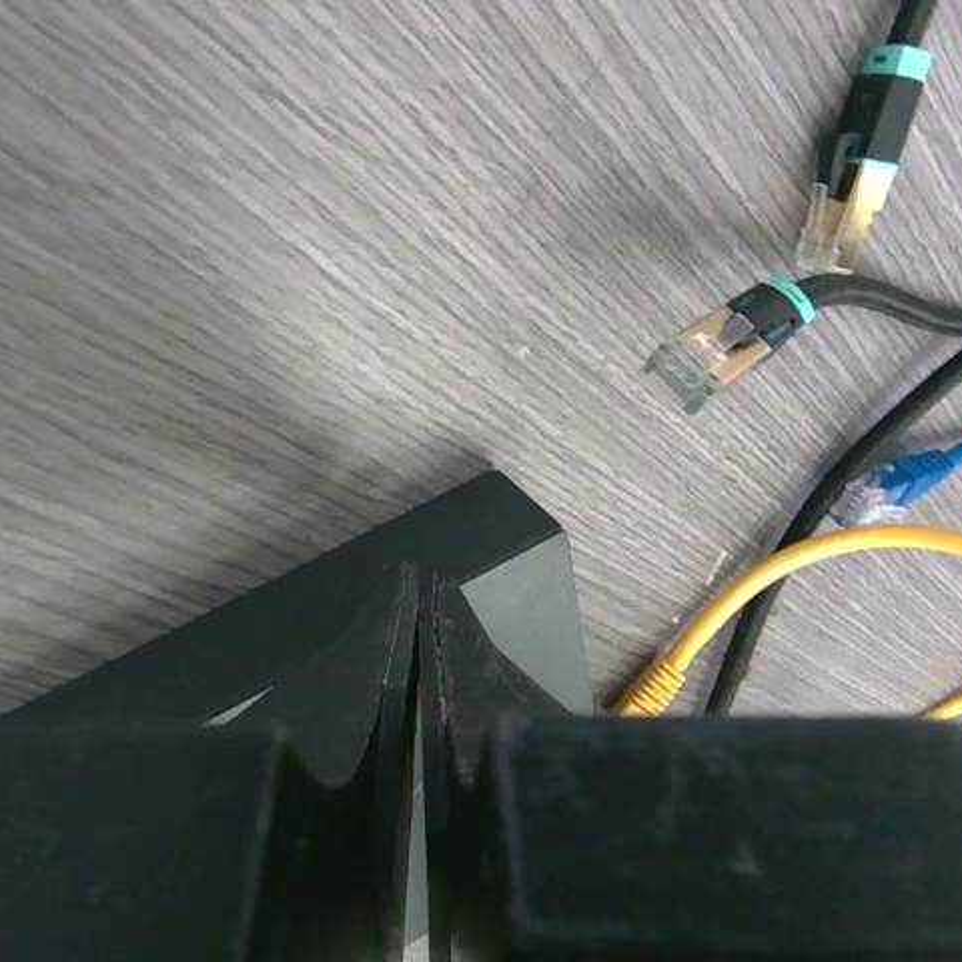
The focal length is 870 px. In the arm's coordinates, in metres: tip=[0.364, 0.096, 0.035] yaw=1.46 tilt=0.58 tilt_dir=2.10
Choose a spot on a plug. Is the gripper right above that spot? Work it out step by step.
Plug: pixel (734, 335)
Where the gripper would land: (353, 518)
Error right in the picture ≈ 0.056 m
Error up in the picture ≈ 0.039 m
Picture right, in the arm's axes = (cos(yaw), sin(yaw)) = (cos(1.46), sin(1.46)) = (0.111, 0.994)
Picture up, in the arm's axes = (-sin(yaw), cos(yaw)) = (-0.994, 0.111)
Move = error right · picture right + error up · picture up = 0.056 · (0.111, 0.994) + 0.039 · (-0.994, 0.111) = (-0.033, 0.060) m
Target = tip + move = (0.364, 0.096) + (-0.033, 0.060) = (0.331, 0.156) m
Distance to move = √((-0.033)² + 0.060²) = 0.068 m
Lined up (within 0.02 m)? 0.068 ≥ 0.02, so no
